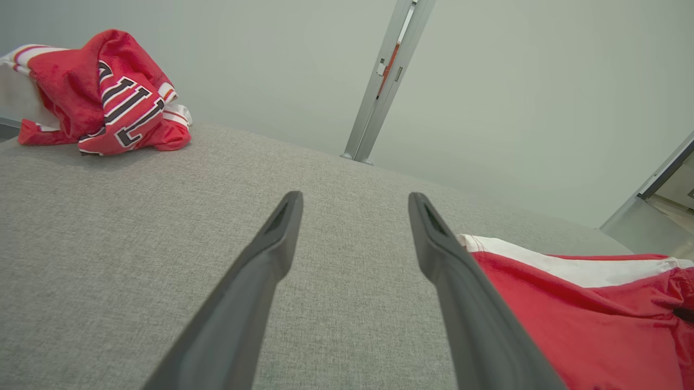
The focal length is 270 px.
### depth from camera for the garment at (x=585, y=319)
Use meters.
0.254 meters

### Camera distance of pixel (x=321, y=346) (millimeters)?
175 millimeters

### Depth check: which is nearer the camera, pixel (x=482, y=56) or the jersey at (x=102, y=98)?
the jersey at (x=102, y=98)

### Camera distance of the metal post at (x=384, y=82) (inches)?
26.0 inches

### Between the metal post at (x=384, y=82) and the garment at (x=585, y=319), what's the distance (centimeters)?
58.5 centimeters

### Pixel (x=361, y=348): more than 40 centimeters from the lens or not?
nope

